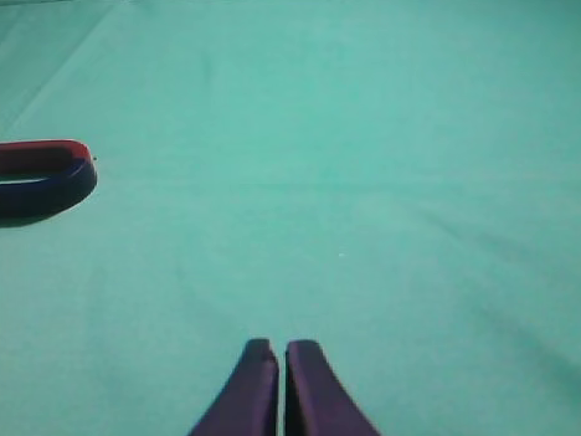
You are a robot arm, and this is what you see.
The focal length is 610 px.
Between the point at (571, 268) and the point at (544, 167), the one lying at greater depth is the point at (544, 167).
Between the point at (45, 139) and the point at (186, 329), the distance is 23.1 centimetres.
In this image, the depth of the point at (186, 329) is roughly 29.8 centimetres.
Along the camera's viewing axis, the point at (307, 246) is 33.6 centimetres out.
